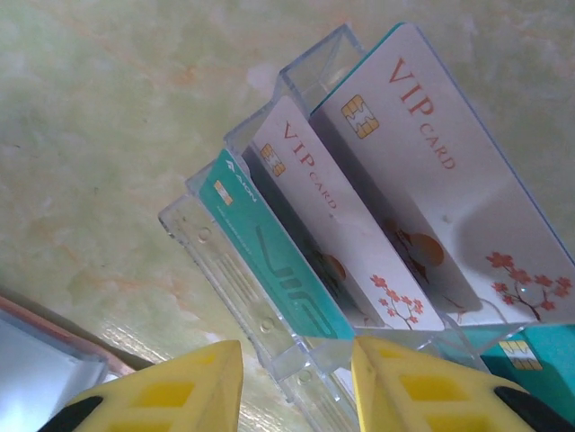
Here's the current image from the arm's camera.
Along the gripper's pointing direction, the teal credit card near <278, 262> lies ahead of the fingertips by 0.052m.
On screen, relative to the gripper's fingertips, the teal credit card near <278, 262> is higher.
